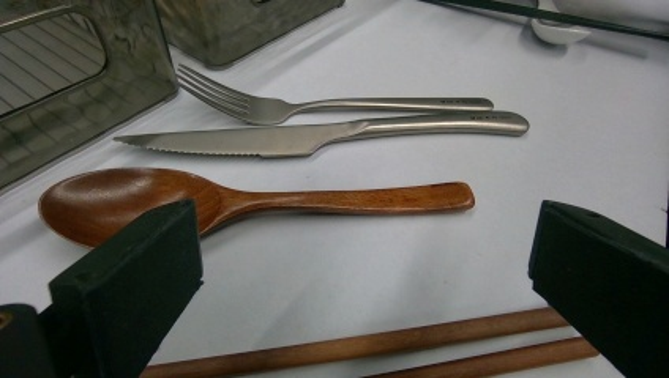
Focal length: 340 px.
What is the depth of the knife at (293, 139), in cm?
19.2
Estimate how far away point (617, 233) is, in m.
0.068
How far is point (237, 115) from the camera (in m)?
0.187
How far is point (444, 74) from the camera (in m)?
0.243
